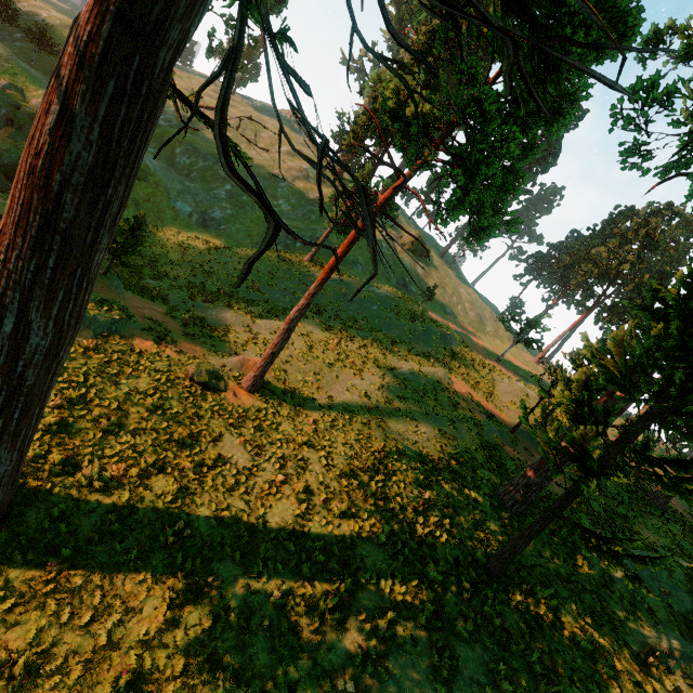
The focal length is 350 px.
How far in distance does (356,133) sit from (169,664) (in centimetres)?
3385

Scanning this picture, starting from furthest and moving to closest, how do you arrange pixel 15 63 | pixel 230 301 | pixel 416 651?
pixel 15 63
pixel 230 301
pixel 416 651

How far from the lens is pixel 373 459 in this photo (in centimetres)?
1402

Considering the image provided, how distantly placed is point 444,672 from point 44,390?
35.0 feet

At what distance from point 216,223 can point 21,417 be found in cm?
3549

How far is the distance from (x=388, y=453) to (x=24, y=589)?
11.9 meters

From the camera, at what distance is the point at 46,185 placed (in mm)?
5145

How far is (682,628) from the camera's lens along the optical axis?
12.0 metres

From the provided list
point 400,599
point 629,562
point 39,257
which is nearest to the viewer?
point 39,257

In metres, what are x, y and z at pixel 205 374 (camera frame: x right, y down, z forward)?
(-6.10, 1.19, 14.95)

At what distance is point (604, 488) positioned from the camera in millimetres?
22203

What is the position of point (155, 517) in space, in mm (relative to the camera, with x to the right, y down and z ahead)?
(-5326, 4753, 9656)

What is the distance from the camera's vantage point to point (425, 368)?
23984 millimetres

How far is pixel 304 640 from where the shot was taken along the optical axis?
8055 millimetres

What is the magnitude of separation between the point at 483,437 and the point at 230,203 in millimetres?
37419

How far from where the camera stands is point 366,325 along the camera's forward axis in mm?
28609

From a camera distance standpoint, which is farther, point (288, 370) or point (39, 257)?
point (288, 370)

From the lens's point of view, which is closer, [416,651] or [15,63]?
[416,651]

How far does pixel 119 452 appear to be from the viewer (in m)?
11.2

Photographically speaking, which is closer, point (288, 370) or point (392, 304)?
point (288, 370)

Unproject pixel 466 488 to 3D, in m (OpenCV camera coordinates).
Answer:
(4.97, 5.92, 14.40)

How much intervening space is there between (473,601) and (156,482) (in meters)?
10.1

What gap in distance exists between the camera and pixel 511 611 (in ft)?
33.5
